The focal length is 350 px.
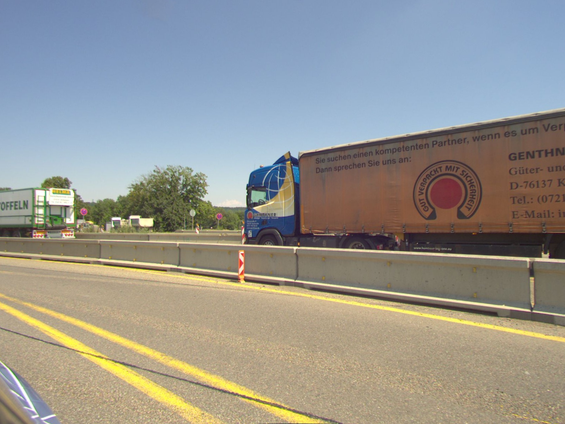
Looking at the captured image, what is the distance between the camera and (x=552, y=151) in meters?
8.14

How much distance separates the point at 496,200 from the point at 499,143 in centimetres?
144

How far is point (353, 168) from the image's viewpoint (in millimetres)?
11423

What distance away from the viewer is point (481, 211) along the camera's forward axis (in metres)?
9.05

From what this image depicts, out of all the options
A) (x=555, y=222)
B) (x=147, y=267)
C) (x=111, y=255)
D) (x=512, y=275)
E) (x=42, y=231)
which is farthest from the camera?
(x=42, y=231)

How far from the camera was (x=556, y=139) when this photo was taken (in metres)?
8.12

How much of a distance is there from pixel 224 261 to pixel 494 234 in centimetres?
727

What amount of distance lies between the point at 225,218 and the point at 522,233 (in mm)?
41608

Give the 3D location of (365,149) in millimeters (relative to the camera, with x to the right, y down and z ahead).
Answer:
(2690, -1952, 11223)

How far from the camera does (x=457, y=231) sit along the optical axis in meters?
9.35

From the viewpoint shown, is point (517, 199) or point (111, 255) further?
point (111, 255)

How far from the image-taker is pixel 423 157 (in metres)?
10.1

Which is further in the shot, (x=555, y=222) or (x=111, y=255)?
(x=111, y=255)

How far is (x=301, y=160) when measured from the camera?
12.9 meters

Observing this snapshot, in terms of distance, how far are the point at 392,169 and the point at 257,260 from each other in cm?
533

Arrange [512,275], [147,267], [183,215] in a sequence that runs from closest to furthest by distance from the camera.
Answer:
[512,275] → [147,267] → [183,215]

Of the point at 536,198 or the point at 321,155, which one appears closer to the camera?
the point at 536,198

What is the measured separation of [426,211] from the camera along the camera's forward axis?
995cm

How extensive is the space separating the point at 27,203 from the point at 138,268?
1628 cm

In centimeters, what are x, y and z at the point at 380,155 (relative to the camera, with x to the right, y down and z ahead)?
(307, -173, 1088)

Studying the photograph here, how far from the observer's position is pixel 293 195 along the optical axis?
1283 centimetres

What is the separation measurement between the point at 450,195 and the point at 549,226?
2369 mm

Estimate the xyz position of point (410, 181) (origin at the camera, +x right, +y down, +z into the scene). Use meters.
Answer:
(3.81, -0.87, 10.28)
